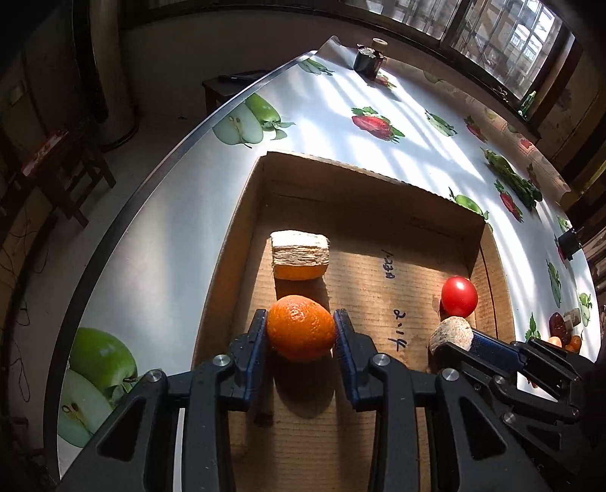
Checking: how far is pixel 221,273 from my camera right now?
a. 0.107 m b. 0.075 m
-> a
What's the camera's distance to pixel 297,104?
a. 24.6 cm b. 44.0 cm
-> a
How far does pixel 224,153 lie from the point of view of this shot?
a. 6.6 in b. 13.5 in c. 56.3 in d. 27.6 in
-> a
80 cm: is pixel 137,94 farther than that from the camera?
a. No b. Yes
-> b
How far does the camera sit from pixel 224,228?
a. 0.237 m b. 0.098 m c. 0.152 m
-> c
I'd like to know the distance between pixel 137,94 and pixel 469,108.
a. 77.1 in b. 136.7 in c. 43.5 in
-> a
